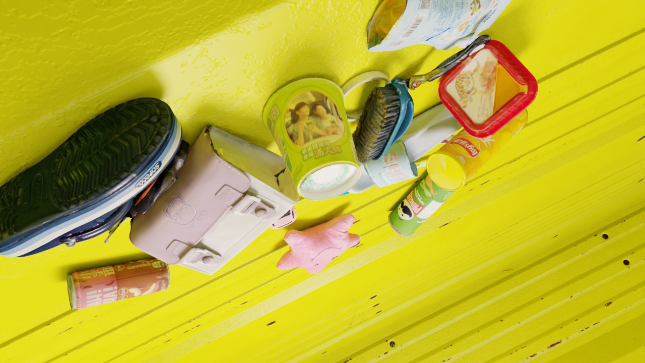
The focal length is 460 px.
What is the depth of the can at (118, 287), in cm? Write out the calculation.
Edges: (68, 292), (168, 270)
Physical size parallel to the image plane ≈ 16.6 cm
Apparent size = sqrt((168 - 68)^2 + (292 - 270)^2) = 102 px
Depth = focal length * physical size / apparent size = 460 * 16.6 / 102 = 74.9 cm
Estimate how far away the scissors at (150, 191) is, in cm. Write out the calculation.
Edges: (187, 142), (107, 242)
Physical size parallel to the image plane ≈ 16.8 cm
Apparent size = sqrt((187 - 107)^2 + (242 - 142)^2) = 128 px
Depth = focal length * physical size / apparent size = 460 * 16.8 / 128 = 60.4 cm
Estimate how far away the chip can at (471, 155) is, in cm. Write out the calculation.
Edges: (433, 182), (524, 110)
Physical size parallel to the image plane ≈ 19.8 cm
Apparent size = sqrt((524 - 433)^2 + (182 - 110)^2) = 116 px
Depth = focal length * physical size / apparent size = 460 * 19.8 / 116 = 78.5 cm
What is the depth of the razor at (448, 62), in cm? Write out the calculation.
Edges: (400, 84), (490, 39)
Physical size parallel to the image plane ≈ 13.7 cm
Apparent size = sqrt((490 - 400)^2 + (84 - 39)^2) = 101 px
Depth = focal length * physical size / apparent size = 460 * 13.7 / 101 = 62.4 cm
